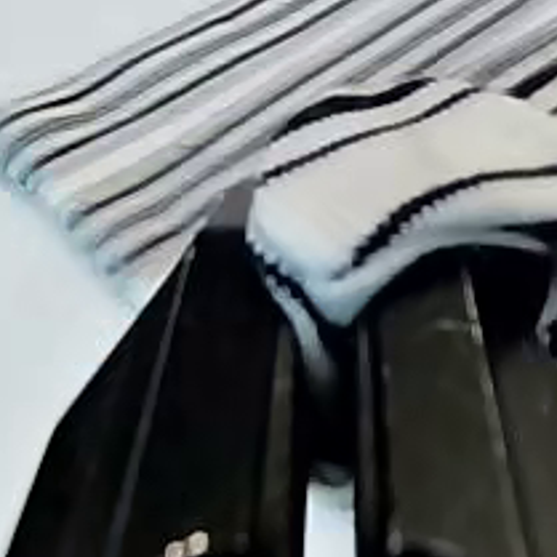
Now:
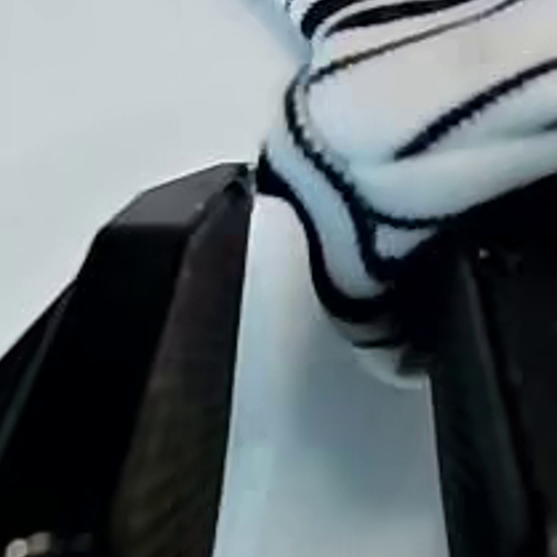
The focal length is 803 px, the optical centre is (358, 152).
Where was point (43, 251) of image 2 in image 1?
out of view
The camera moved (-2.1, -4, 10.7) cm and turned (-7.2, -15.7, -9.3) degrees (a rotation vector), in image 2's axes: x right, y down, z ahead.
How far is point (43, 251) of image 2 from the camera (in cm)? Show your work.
In image 1: out of view, so can't triangulate
Depth by eye ≈ 11.8 cm
